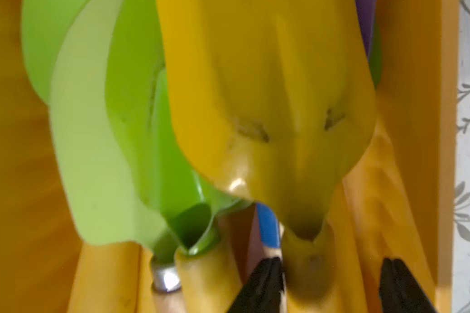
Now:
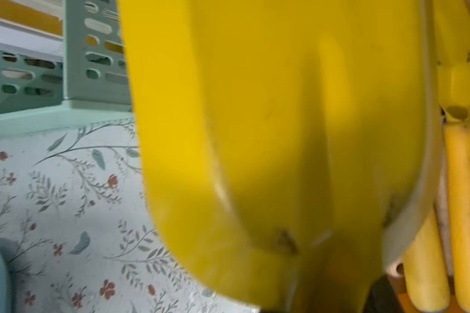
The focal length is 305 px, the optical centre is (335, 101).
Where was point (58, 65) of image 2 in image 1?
out of view
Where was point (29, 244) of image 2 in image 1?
out of view
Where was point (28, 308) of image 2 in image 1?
out of view
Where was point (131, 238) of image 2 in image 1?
out of view
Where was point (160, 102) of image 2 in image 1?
out of view
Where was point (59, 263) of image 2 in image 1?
out of view
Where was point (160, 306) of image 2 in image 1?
out of view
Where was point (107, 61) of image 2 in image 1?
out of view
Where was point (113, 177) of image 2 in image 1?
out of view
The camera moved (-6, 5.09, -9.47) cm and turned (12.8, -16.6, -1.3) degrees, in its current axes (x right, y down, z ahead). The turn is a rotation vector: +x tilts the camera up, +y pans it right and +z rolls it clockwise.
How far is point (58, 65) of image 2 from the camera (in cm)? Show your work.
In image 1: out of view, so can't triangulate
Estimated depth ≈ 28.2 cm
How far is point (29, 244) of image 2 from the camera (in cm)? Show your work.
In image 1: out of view, so can't triangulate
Estimated depth ≈ 31.3 cm
